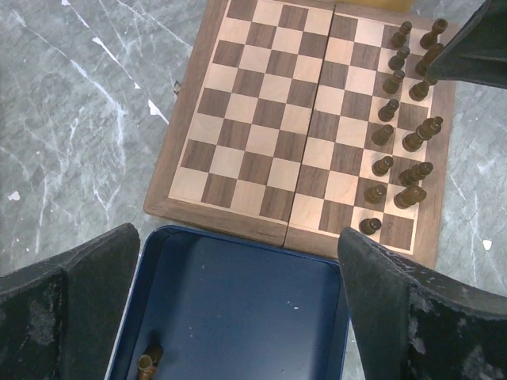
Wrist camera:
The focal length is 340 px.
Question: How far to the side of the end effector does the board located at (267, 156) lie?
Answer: right by 2.1 centimeters

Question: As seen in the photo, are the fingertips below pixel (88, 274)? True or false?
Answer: false

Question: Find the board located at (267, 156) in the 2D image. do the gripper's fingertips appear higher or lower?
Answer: lower

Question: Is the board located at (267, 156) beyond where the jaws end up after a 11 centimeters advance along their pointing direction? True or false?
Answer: true

